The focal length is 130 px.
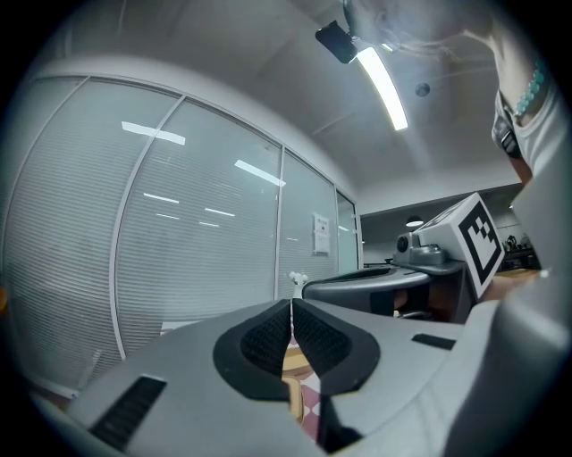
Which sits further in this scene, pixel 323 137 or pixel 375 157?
pixel 375 157

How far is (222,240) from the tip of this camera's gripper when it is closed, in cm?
83.7

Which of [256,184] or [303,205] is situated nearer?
[256,184]

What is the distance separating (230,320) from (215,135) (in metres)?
1.233

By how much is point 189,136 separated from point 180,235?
0.704 metres

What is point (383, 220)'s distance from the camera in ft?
13.914

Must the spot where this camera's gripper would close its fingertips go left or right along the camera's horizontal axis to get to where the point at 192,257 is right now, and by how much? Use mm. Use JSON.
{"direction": "left", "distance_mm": 568}

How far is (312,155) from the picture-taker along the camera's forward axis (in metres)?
1.668

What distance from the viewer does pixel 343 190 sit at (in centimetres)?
215.6

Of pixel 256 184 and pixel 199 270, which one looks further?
pixel 256 184

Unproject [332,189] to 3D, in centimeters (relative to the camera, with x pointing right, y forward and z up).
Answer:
(67.4, 192.0, 62.1)

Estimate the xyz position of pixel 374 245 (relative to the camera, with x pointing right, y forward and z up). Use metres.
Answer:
(3.324, 4.686, -0.548)

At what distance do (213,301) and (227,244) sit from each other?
0.379 meters

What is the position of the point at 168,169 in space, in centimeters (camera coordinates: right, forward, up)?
(-73.3, 62.3, 38.1)

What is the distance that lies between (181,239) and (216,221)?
24.2 centimetres

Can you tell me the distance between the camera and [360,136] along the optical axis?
179.5cm

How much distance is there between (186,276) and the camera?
64.7 cm

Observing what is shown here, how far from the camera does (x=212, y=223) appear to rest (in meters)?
0.793

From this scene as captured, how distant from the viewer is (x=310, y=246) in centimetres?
139.7

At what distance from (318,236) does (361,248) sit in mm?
1399

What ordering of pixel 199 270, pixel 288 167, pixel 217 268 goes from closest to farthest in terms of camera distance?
1. pixel 199 270
2. pixel 217 268
3. pixel 288 167

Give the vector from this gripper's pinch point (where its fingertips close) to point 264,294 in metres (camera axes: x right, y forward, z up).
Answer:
(-0.185, 0.863, -0.442)

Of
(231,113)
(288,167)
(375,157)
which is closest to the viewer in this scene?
(231,113)

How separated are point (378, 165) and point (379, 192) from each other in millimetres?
615

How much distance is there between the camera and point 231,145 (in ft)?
3.067

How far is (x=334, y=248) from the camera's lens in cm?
172.9

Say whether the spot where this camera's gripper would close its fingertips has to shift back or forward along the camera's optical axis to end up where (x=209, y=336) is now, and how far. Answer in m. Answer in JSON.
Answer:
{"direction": "back", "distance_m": 0.050}
